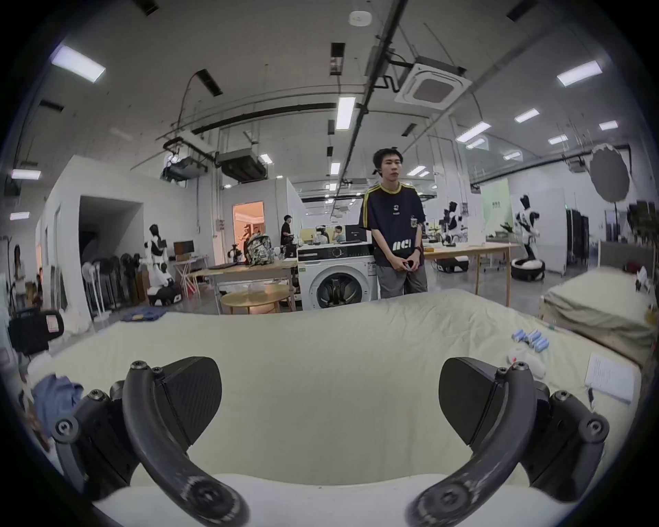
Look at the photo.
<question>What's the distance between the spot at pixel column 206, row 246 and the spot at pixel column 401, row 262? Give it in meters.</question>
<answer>about 5.94 m</answer>
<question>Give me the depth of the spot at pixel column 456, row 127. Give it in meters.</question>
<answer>about 4.90 m</answer>
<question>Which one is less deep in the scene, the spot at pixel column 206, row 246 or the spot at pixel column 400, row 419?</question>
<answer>the spot at pixel column 400, row 419</answer>
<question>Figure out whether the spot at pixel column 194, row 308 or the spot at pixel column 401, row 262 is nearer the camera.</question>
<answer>the spot at pixel column 401, row 262</answer>
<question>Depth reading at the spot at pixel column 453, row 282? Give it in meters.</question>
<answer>about 3.05 m</answer>
